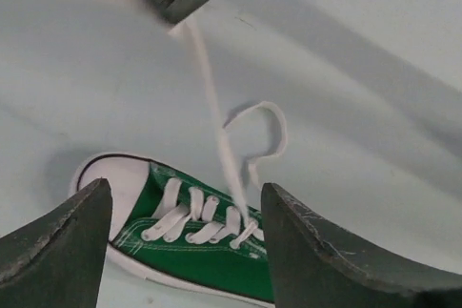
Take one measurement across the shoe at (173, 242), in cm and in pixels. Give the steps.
Physical span ≈ 8.9 cm
Edges: (160, 282), (195, 178)
Apparent span = √((195 − 160)² + (282 − 178)²) = 110 px
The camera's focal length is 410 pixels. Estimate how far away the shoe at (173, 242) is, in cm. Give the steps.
Distance = focal length × physical span ÷ apparent span = 410 × 8.9 ÷ 110 = 33.2 cm
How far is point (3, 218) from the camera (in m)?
0.34
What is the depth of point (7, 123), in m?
0.38
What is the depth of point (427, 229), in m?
0.41
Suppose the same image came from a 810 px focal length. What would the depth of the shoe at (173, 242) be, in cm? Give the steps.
Distance = focal length × physical span ÷ apparent span = 810 × 8.9 ÷ 110 = 65.5 cm
